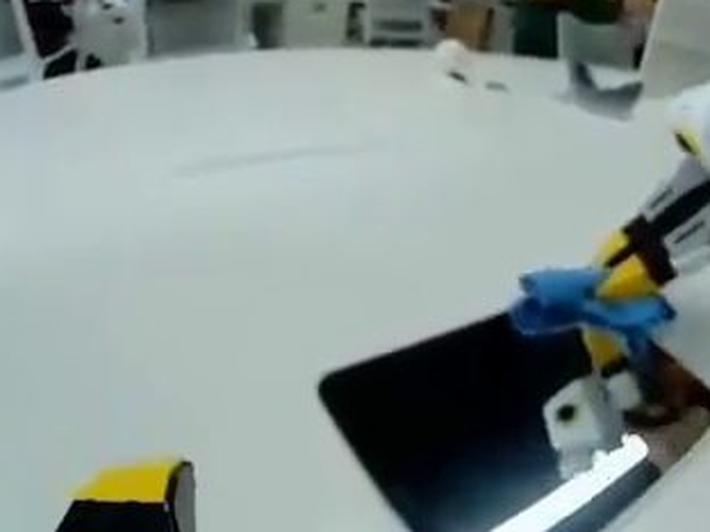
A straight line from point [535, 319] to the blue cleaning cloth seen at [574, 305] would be 3.1 cm long.
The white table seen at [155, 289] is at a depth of 33.5 cm.
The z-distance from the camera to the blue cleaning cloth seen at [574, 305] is 32.0 cm.
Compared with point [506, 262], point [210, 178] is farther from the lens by 9.2 cm.
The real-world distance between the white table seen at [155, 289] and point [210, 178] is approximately 17.8 cm.
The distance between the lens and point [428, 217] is 44.1 cm.
